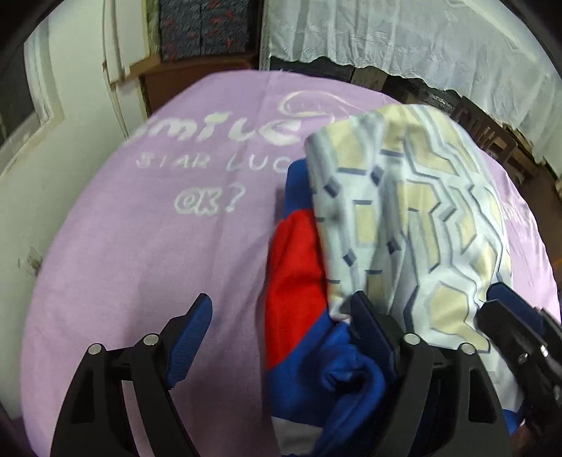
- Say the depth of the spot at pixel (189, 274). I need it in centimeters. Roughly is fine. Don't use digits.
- Thirteen centimetres
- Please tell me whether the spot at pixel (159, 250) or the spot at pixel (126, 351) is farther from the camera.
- The spot at pixel (159, 250)
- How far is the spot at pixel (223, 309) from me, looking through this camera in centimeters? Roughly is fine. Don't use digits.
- Twelve centimetres
